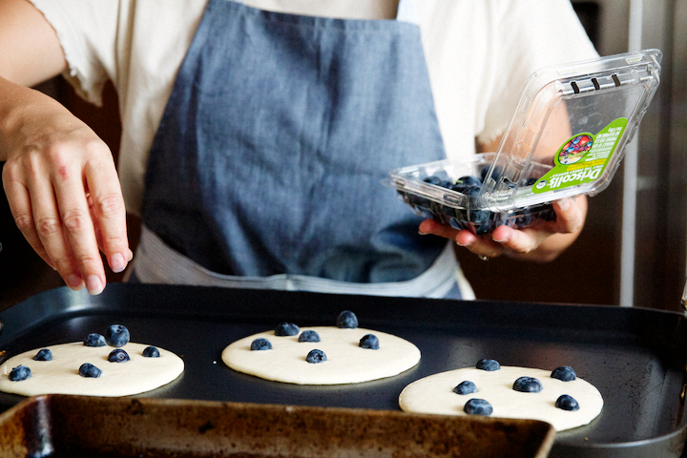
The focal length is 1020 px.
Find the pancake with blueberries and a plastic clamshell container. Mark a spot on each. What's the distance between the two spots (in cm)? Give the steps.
Pancake with blueberries: pixel (508, 394), depth ≈ 62.6 cm
Plastic clamshell container: pixel (543, 147), depth ≈ 64.5 cm
Offset across the image ≈ 15.6 cm
Depth offset = 64.5 - 62.6 = 1.9 cm
Total distance = √(offset across the image² + depth offset²) = √(15.6² + 1.9²) = 15.7 cm
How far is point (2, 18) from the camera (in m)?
0.78
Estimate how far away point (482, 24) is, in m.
0.81
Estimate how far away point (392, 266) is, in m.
0.81
